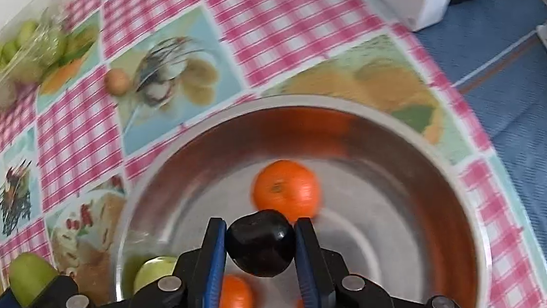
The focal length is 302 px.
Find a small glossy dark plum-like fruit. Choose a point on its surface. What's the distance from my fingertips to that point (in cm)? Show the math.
Where the fingertips would meet: pixel (259, 232), depth ≈ 12.9 cm
Small glossy dark plum-like fruit: pixel (261, 244), depth ≈ 10.6 cm
Ahead = object depth - fingertip depth = 10.6 - 12.9 = -2.3 cm
Right of the fingertips ≈ 0.1 cm
Down from the fingertips ≈ -0.2 cm
Straight-line distance = √(ahead² + right² + down²) = √((-2.3)² + 0.1² + (-0.2)²) = 2.3 cm
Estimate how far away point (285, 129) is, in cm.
19.0
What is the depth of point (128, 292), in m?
0.177
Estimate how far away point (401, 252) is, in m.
0.162
